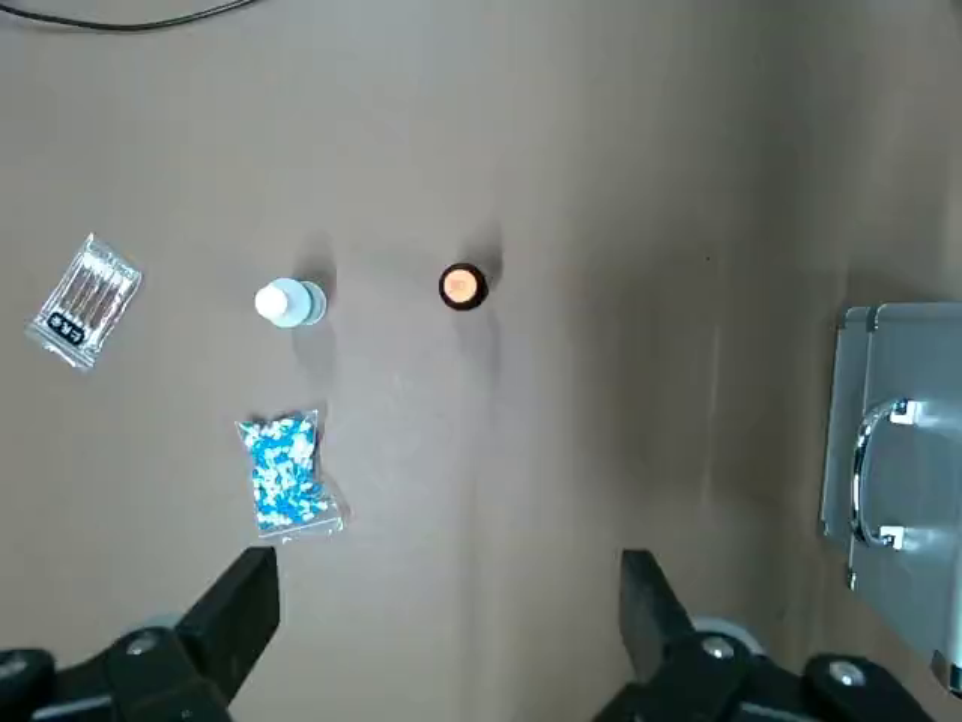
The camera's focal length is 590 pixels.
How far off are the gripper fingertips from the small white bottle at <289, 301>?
0.426 m
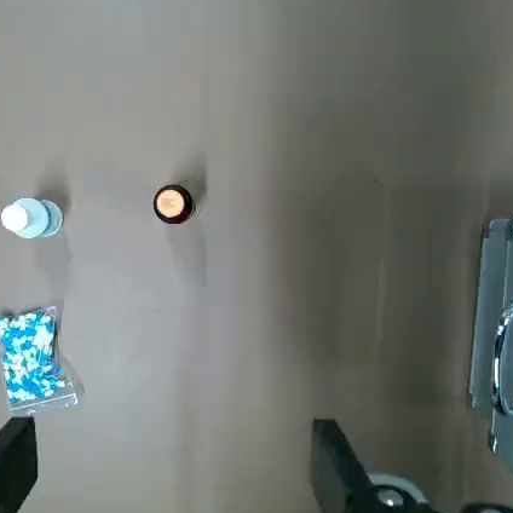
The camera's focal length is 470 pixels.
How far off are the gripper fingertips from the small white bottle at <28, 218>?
0.419 m
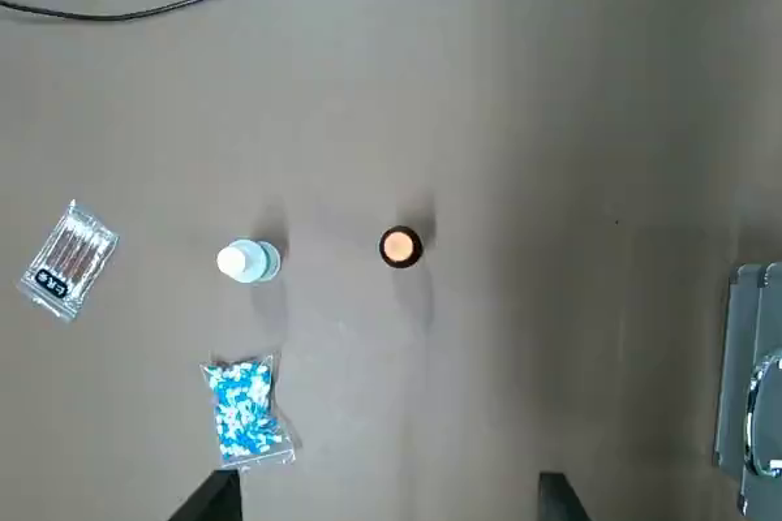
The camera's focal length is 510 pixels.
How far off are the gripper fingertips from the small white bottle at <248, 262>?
0.416 m
